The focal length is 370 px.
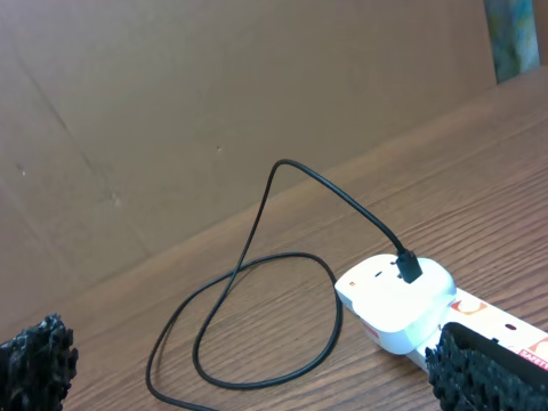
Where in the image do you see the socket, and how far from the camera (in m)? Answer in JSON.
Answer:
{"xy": [399, 299], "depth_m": 0.256}

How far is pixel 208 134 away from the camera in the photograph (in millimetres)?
590

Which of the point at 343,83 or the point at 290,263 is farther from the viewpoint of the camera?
the point at 343,83

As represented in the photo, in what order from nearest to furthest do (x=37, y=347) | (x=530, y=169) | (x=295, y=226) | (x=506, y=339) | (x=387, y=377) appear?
1. (x=37, y=347)
2. (x=506, y=339)
3. (x=387, y=377)
4. (x=530, y=169)
5. (x=295, y=226)

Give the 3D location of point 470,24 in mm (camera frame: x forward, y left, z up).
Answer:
(593, -312, 287)

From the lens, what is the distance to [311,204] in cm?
55.6

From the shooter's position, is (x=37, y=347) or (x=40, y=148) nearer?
(x=37, y=347)

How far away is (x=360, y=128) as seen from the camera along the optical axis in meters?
0.63

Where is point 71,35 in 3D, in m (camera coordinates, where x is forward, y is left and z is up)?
(0.511, 0.288, 0.241)

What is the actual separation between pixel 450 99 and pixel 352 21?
0.715ft

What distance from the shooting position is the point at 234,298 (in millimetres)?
436

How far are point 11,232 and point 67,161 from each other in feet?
0.53

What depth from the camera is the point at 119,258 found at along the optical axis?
2.100 ft

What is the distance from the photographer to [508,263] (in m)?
0.32

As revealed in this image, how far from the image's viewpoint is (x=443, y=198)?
0.43 m

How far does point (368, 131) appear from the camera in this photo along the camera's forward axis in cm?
63.1

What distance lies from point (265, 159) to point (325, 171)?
10.6 cm

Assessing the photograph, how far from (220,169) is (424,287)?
422 millimetres
